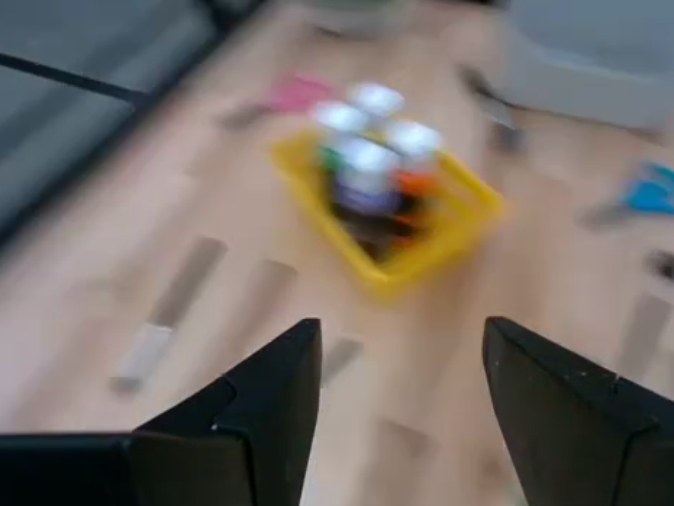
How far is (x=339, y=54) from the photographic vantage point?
1.822 feet

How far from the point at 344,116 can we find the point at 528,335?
0.253 meters

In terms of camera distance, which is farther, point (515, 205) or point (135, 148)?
point (135, 148)

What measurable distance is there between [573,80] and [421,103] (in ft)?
0.484

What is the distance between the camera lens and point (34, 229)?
406 mm

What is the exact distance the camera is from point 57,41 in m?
2.367

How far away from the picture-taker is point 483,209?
337 mm

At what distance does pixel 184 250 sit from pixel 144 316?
0.064 metres

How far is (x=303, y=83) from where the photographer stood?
1.702 ft

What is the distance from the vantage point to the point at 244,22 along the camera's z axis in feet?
1.940

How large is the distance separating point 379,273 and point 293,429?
0.219 meters

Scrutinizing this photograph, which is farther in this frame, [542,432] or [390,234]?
[390,234]

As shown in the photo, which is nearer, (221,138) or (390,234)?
(390,234)

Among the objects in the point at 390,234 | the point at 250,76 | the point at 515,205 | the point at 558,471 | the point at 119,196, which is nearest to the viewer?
the point at 558,471

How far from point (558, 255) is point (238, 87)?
374 mm

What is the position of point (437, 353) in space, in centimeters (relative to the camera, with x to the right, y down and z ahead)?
(6.9, 6.9, 31.9)

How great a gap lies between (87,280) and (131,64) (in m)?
2.158

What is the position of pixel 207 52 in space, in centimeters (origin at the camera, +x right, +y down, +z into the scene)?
(-14.7, -22.9, 54.9)

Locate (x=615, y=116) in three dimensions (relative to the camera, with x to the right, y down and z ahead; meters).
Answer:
(0.271, -0.133, 0.440)

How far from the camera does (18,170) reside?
180.1cm

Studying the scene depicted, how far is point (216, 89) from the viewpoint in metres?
0.523

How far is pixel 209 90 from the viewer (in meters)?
0.521

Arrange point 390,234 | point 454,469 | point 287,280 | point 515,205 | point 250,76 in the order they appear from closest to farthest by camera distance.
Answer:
point 454,469 → point 390,234 → point 287,280 → point 515,205 → point 250,76
